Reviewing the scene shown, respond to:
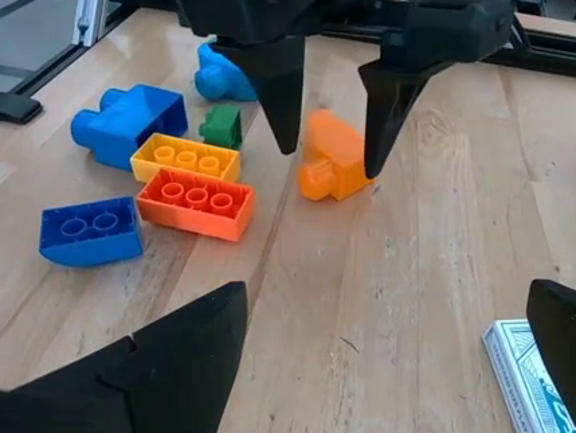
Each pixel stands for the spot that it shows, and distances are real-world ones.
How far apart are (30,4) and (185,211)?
2.86m

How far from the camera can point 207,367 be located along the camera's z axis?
8.4 cm

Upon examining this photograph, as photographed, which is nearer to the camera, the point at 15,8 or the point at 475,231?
the point at 475,231

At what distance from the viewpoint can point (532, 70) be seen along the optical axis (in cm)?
46.8

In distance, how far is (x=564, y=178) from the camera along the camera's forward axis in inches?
13.19

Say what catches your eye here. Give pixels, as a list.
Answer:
- boxed card deck [544, 382]

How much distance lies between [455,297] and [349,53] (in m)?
0.32

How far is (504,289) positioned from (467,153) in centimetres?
14.1

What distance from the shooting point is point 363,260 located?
0.27 metres

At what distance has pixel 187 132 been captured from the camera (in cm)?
35.9

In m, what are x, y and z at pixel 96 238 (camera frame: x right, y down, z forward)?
(-0.103, 0.012, 0.250)

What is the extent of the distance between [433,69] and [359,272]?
0.13 metres

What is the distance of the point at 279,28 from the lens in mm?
177

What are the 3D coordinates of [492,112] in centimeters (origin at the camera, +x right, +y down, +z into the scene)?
(19.9, -10.2, 40.1)

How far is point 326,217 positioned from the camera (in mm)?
298

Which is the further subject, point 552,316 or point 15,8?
point 15,8

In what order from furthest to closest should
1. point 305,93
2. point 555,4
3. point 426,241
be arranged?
point 555,4 → point 305,93 → point 426,241

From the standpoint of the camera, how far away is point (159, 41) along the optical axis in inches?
18.54
